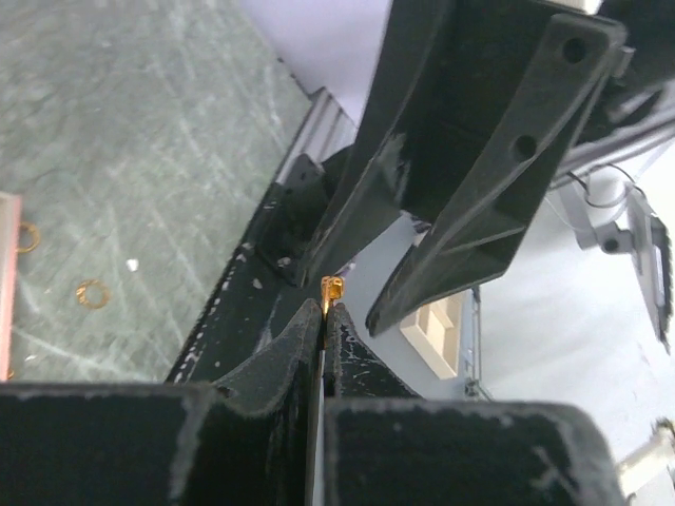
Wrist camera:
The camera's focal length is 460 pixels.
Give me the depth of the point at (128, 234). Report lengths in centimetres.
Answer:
37.6 centimetres
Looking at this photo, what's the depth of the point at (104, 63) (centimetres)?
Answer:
41.6 centimetres
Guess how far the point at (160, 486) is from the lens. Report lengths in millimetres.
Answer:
30 millimetres
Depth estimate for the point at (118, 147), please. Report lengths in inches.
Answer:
15.7 inches
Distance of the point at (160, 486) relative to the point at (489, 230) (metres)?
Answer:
0.162 metres
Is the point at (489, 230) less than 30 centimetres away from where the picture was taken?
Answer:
yes
